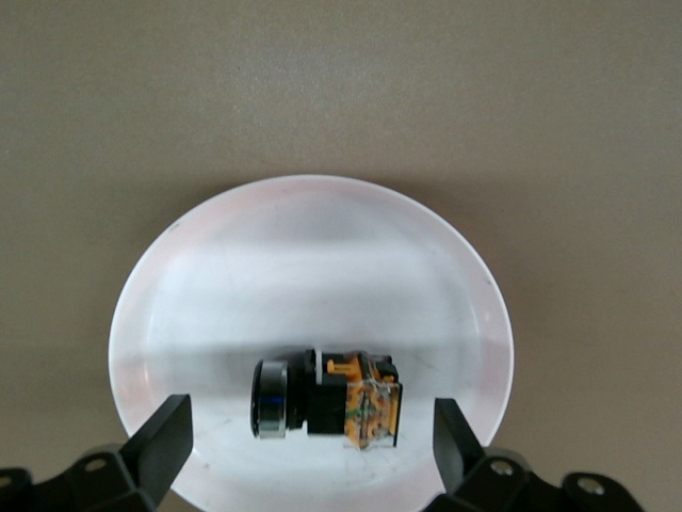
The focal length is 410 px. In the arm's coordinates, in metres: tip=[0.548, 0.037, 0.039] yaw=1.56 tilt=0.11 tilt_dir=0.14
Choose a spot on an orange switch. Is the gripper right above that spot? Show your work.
Orange switch: at (325, 400)
Going straight down, the gripper lands at: (317, 386)
Offset right in the picture ≈ 0.003 m
Offset up in the picture ≈ -0.007 m
Picture right, in the arm's axes = (cos(yaw), sin(yaw)) = (cos(1.56), sin(1.56)) = (0.011, 1.000)
Picture up, in the arm's axes = (-sin(yaw), cos(yaw)) = (-1.000, 0.011)
Move = offset right × picture right + offset up × picture up = 0.003 × (0.011, 1.000) + (-0.007) × (-1.000, 0.011) = (0.007, 0.003) m
Target = tip + move = (0.548, 0.037) + (0.007, 0.003) = (0.555, 0.040) m
Length of the move = √(0.007² + 0.003²) = 0.008 m
Lined up (within 0.02 m)? 0.008 < 0.02, so yes
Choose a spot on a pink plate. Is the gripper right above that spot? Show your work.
Pink plate: at (309, 256)
Going straight down, the gripper lands at: (317, 386)
Offset right in the picture ≈ -0.004 m
Offset up in the picture ≈ 0.053 m
Picture right, in the arm's axes = (cos(yaw), sin(yaw)) = (cos(1.56), sin(1.56)) = (0.011, 1.000)
Picture up, in the arm's axes = (-sin(yaw), cos(yaw)) = (-1.000, 0.011)
Move = offset right × picture right + offset up × picture up = -0.004 × (0.011, 1.000) + 0.053 × (-1.000, 0.011) = (-0.053, -0.003) m
Target = tip + move = (0.548, 0.037) + (-0.053, -0.003) = (0.495, 0.034) m
Length of the move = √((-0.053)² + (-0.003)²) = 0.053 m
Lined up (within 0.02 m)? 0.053 ≥ 0.02, so no
